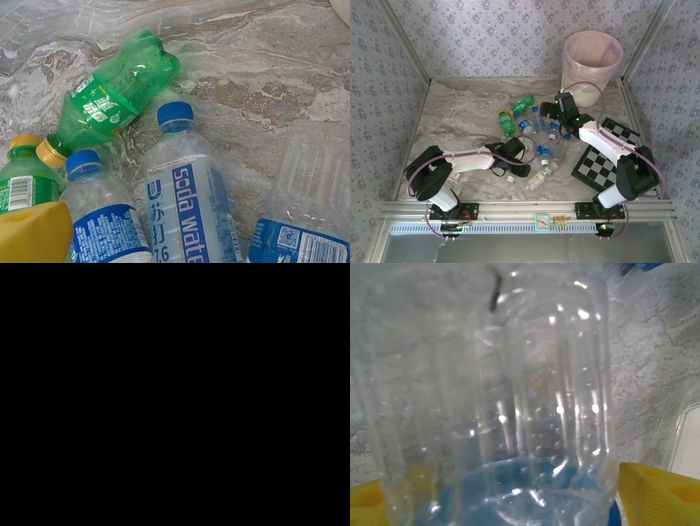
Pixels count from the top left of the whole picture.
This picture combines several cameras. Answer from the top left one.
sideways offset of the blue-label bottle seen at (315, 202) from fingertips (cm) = 6 right
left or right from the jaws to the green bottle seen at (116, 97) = left
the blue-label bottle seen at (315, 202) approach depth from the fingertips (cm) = 7
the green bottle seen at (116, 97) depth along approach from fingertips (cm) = 18
